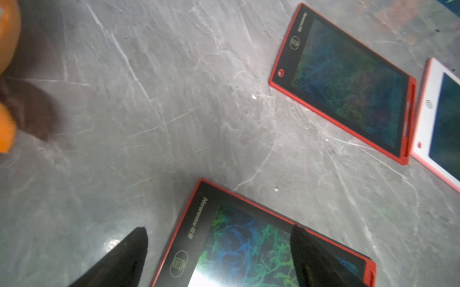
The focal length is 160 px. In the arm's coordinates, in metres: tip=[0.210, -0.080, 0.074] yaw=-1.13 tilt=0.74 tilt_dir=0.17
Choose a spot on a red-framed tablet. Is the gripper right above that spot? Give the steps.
Red-framed tablet: pixel (328, 72)
Spot straight below the gripper: (208, 215)
Offset right in the picture ≈ 0.164 m
Offset up in the picture ≈ 0.169 m
Picture right, in the arm's axes = (cos(yaw), sin(yaw)) = (cos(-1.13), sin(-1.13)) = (0.427, -0.904)
Picture up, in the arm's axes = (-sin(yaw), cos(yaw)) = (0.904, 0.427)
Move = offset right × picture right + offset up × picture up = 0.164 × (0.427, -0.904) + 0.169 × (0.904, 0.427) = (0.223, -0.076) m
New position = tip + move = (0.210, -0.080) + (0.223, -0.076) = (0.433, -0.156) m
Distance to move = √(0.223² + (-0.076)²) = 0.236 m
Lined up (within 0.02 m)? 0.236 ≥ 0.02, so no
